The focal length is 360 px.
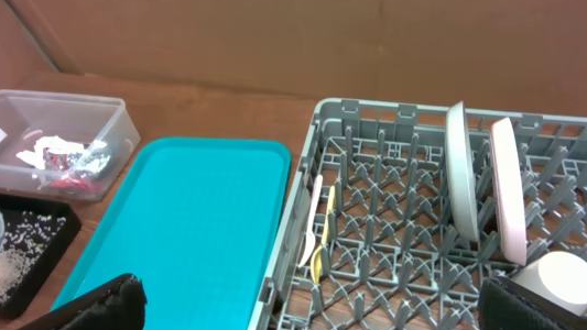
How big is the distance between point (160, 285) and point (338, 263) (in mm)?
268

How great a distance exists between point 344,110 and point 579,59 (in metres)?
0.378

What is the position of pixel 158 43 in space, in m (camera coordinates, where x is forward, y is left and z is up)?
(0.795, 0.296, 0.267)

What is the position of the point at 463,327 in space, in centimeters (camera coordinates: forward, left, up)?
(44.1, -21.5, -20.6)

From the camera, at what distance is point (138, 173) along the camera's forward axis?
68.8cm

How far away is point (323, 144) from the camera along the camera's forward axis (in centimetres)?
61.2

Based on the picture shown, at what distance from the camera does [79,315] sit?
72 mm

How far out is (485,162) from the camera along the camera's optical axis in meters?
0.541

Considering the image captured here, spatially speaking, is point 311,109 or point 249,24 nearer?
point 249,24

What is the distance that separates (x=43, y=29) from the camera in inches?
34.70

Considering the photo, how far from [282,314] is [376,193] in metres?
0.222

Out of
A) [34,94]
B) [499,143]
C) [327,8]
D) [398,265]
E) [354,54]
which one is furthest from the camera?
[34,94]

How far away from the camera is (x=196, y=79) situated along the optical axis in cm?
84.1

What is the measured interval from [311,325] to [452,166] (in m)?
0.275

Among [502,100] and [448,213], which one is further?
[502,100]

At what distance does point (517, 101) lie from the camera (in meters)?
0.623

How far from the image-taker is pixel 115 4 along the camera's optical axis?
75.2 cm

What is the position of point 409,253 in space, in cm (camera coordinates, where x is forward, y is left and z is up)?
(50.8, -16.7, -12.8)

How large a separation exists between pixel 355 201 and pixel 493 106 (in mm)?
328

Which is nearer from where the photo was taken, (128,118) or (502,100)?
(502,100)

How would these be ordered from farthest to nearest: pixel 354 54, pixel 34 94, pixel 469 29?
pixel 34 94 → pixel 354 54 → pixel 469 29

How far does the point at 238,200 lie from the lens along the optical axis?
621 mm

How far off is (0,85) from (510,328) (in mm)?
1150
